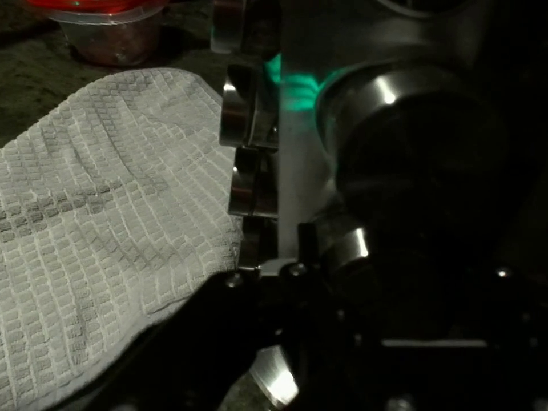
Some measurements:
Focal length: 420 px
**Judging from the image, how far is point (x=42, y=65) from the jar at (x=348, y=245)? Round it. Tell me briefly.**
approx 70 centimeters

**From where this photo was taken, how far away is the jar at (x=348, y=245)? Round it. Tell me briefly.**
Roughly 13 centimeters from the viewpoint.

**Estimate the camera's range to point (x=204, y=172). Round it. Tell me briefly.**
Estimated at 46 centimeters.

